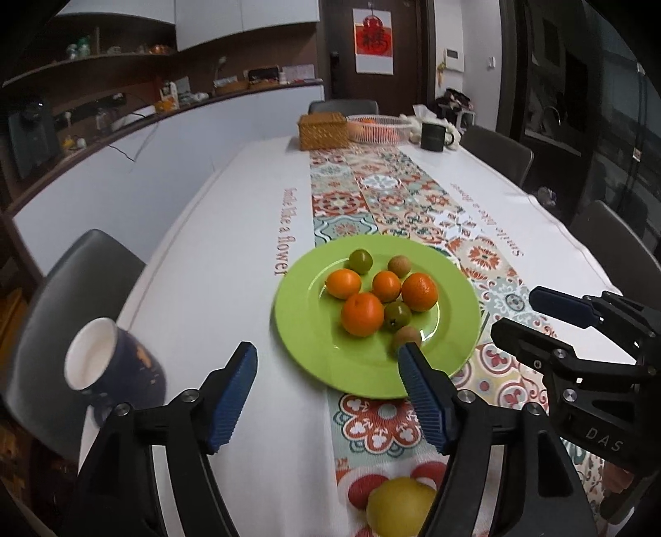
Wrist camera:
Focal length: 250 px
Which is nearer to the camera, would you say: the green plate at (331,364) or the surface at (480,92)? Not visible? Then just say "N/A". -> the green plate at (331,364)
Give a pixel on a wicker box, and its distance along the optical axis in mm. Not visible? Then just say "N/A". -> (324,131), 689 millimeters
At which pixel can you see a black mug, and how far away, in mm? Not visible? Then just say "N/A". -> (433,136), 684 millimeters
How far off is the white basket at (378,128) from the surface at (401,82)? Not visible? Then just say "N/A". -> approximately 1654 millimeters
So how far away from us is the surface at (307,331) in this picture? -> approximately 239 millimeters
